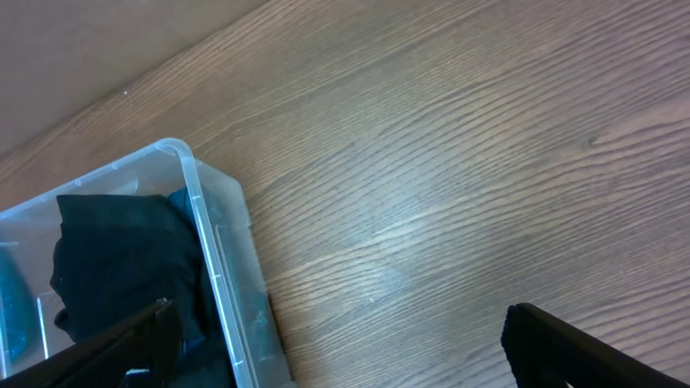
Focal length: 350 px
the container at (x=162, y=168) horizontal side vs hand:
left
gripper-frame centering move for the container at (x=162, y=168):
left by 0.204m and down by 0.067m
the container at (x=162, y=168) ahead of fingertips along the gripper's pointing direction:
0.295m
